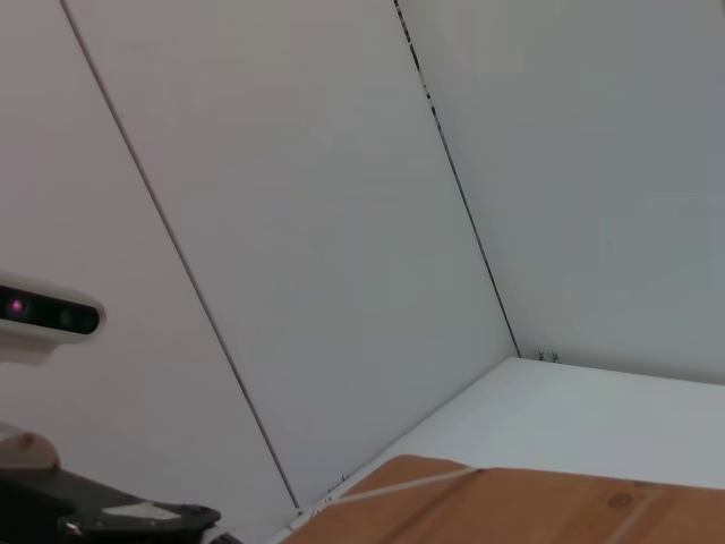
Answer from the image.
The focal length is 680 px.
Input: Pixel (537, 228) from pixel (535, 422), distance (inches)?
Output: about 10.2 in
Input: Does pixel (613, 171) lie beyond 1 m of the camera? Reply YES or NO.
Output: NO
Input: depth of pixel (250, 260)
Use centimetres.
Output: about 85.7 cm
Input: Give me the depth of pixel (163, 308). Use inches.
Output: about 31.5 in
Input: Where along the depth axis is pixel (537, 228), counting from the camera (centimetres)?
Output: about 93.7 cm
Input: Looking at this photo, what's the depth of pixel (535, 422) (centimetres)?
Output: about 86.3 cm
